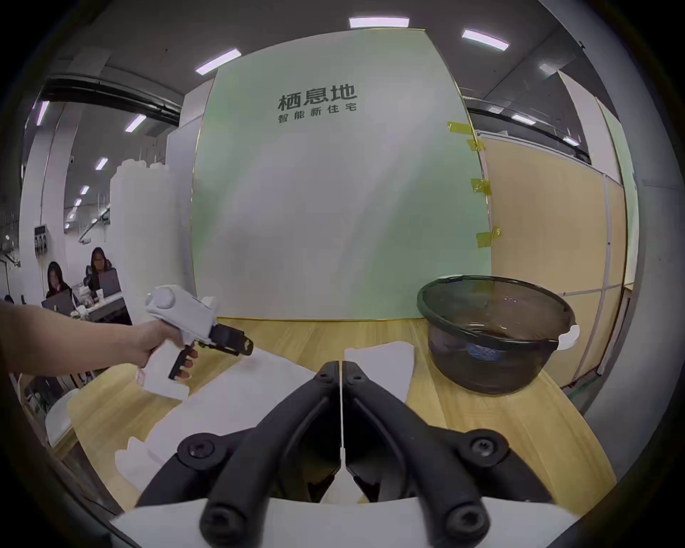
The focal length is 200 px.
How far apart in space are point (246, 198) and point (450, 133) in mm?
773

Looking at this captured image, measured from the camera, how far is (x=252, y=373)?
39.8cm

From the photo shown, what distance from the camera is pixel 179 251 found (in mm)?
687

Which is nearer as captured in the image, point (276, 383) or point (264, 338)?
point (276, 383)

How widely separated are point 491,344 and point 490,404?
0.151 metres

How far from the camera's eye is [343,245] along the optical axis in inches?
24.90

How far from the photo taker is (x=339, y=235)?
630mm

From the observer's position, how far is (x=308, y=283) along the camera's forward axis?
25.98 inches

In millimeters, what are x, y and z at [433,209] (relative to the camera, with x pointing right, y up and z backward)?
(288, 207, -584)

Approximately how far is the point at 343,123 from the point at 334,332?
0.703m

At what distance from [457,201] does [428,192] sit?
0.106m

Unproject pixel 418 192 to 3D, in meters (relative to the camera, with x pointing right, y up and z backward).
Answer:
(0.240, 0.261, -0.584)

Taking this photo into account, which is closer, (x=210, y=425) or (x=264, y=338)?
(x=210, y=425)

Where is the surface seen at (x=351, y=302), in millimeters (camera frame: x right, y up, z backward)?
(28, -90, -651)

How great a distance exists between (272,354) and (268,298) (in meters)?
0.254

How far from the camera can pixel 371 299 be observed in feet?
2.105

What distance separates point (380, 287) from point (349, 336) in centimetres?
18.1

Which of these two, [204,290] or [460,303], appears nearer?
[460,303]

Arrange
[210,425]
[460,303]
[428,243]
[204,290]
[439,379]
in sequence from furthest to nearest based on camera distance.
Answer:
[204,290], [428,243], [460,303], [439,379], [210,425]

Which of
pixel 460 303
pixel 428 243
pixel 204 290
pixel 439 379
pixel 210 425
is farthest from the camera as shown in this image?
pixel 204 290

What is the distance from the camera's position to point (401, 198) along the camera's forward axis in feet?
1.947

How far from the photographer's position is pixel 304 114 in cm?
59.4

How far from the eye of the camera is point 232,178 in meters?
0.649
